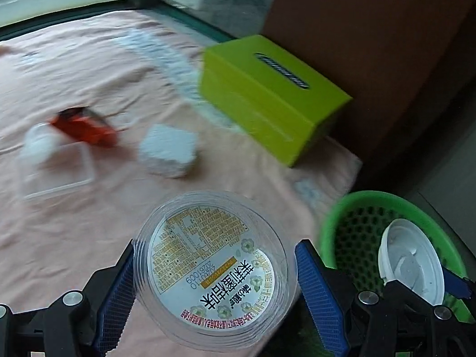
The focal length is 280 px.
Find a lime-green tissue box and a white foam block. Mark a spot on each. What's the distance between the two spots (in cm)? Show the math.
Lime-green tissue box: at (271, 97), depth ≈ 35.4 cm
White foam block: at (170, 149), depth ≈ 31.7 cm
Difference in the image plane ≈ 14.6 cm
Depth difference = 35.4 − 31.7 = 3.7 cm
Distance = √(difference in the image plane² + depth difference²) = √(14.6² + 3.7²) = 15.1 cm
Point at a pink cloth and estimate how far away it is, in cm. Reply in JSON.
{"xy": [39, 273], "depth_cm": 20.6}
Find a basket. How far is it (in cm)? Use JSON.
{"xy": [363, 223], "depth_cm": 39.7}
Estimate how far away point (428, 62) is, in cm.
31.1
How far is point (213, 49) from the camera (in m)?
0.396
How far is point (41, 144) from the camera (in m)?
0.293
